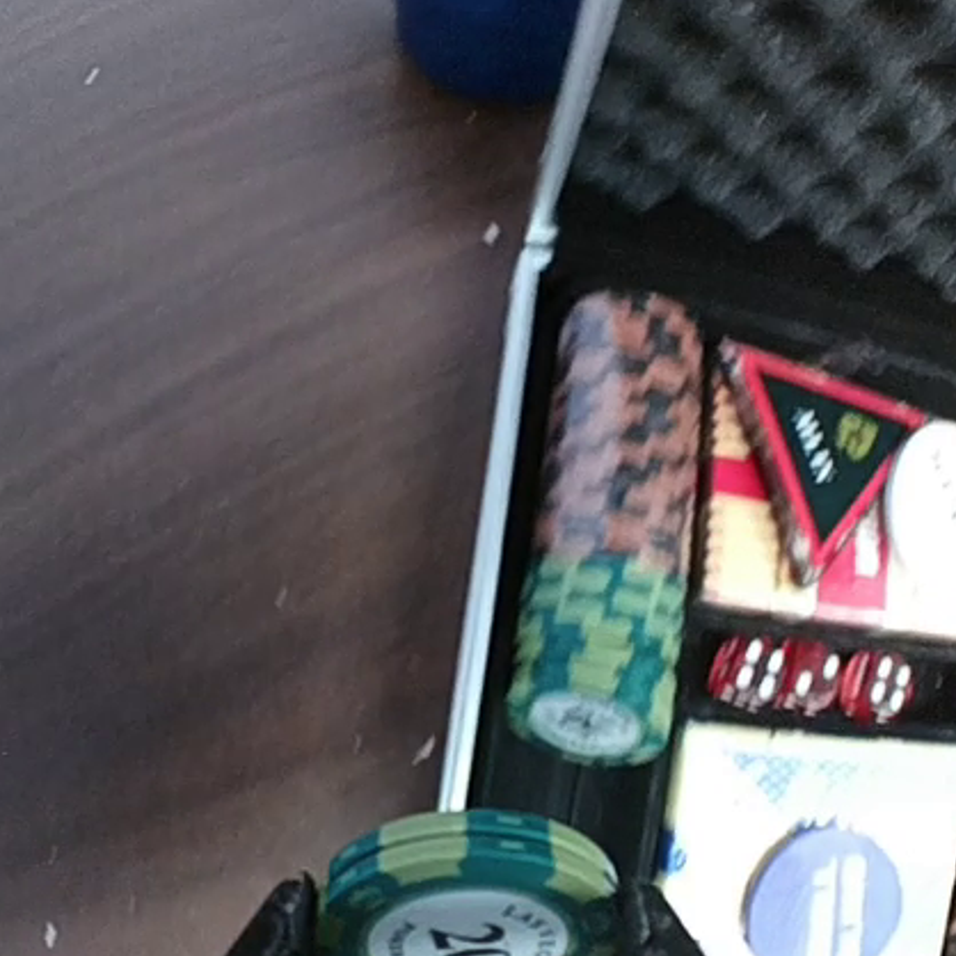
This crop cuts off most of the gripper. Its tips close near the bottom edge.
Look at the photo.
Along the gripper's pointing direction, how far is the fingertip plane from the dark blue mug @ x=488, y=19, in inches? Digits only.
7.7
